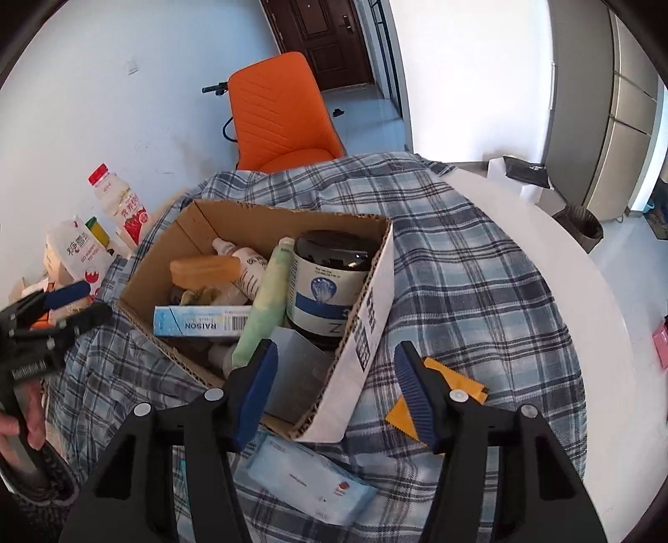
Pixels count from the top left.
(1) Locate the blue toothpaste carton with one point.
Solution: <201, 322>
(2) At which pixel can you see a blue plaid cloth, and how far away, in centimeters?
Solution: <459, 267>, 21cm
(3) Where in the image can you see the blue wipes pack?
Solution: <309, 480>
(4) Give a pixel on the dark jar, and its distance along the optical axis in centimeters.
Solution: <330, 284>, 13cm
